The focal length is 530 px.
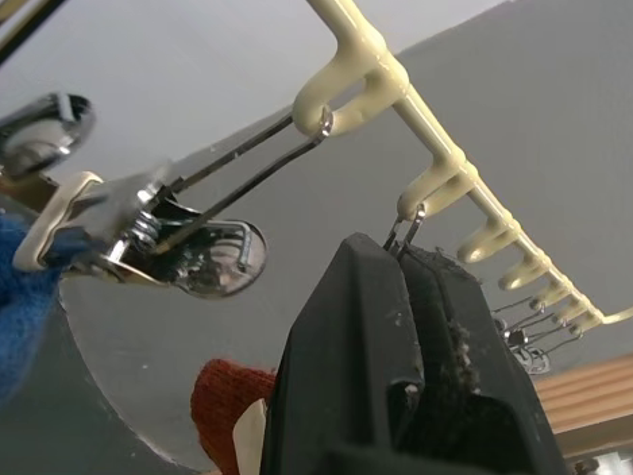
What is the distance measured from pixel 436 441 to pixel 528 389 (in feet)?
0.044

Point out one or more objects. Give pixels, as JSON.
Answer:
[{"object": "small metal clip", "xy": [165, 230]}]

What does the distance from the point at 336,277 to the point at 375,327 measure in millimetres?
15

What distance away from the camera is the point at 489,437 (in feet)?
0.201

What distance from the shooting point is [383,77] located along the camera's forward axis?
0.130 metres

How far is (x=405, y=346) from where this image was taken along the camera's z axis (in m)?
0.066

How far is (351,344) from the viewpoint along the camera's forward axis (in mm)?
66

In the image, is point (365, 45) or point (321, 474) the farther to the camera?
point (365, 45)

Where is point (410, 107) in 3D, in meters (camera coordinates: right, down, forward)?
(0.025, -0.035, 0.140)

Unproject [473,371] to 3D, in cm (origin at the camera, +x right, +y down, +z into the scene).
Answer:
(1.9, 1.7, 6.5)

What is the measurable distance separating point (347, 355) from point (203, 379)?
0.065m

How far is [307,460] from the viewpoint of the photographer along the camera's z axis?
2.40 inches

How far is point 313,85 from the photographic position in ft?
0.438

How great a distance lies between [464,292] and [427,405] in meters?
0.019

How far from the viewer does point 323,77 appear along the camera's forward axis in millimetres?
130

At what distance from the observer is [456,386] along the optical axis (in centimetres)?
6.4

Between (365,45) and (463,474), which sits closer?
(463,474)
